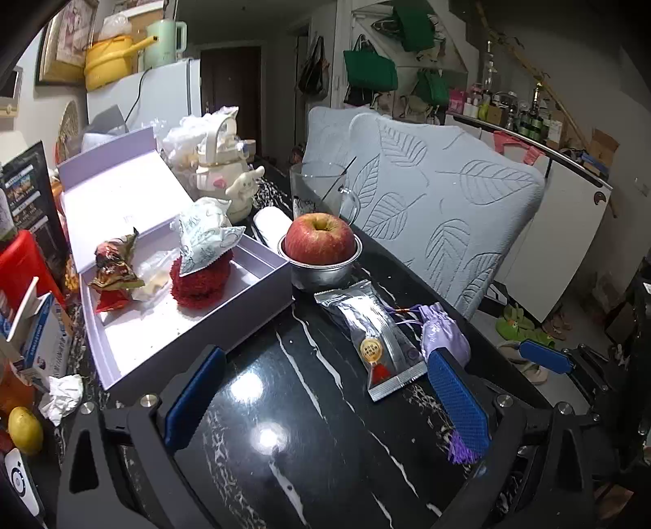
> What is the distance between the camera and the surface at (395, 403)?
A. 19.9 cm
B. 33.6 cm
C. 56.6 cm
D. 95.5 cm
A.
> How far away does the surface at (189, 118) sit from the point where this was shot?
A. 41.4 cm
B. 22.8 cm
A.
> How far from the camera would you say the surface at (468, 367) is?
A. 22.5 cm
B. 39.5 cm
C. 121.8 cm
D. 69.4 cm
A.
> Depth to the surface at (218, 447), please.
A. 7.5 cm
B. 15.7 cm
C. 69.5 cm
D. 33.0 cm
B.
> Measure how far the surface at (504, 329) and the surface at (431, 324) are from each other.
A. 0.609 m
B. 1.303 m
B.
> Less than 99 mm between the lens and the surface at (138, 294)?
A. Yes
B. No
B.
